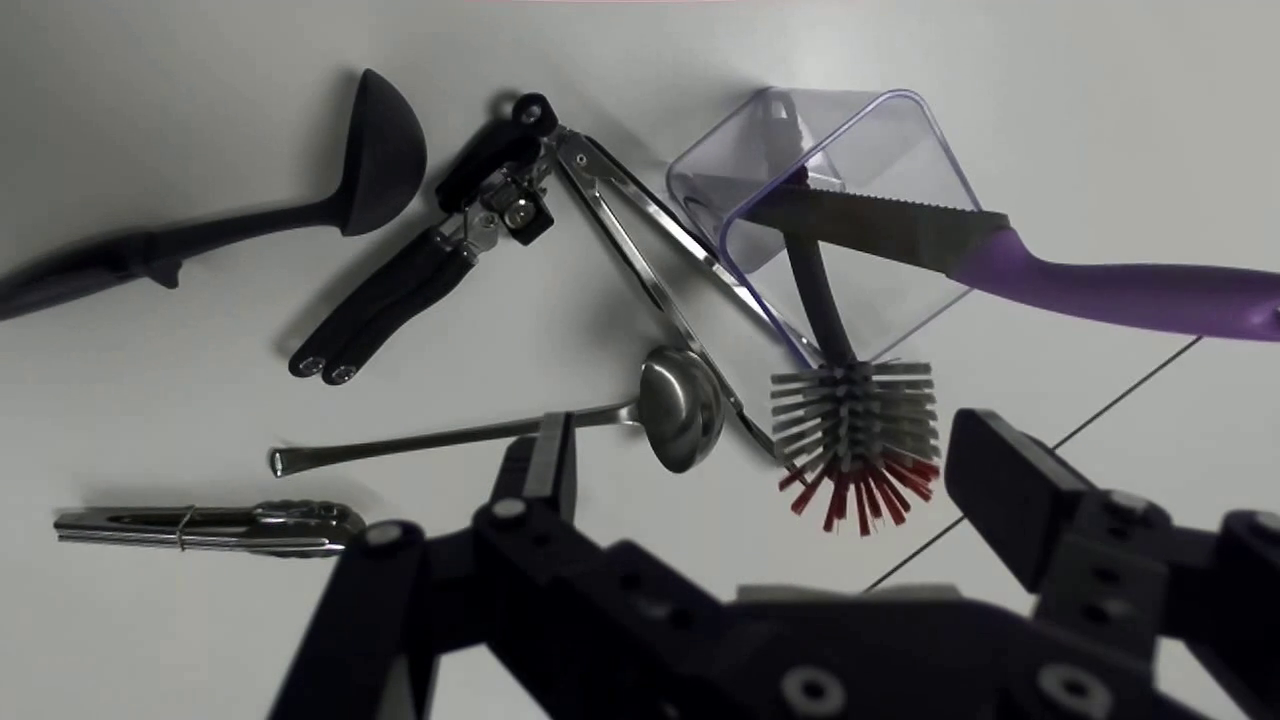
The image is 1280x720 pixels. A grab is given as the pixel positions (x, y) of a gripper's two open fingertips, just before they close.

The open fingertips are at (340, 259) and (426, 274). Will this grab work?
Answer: No

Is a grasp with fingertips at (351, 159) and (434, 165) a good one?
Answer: Yes

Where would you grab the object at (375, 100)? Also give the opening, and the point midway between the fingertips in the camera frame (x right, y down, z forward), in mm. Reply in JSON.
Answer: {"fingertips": [[349, 152], [438, 168]], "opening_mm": 46, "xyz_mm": [-127, -107, 370]}

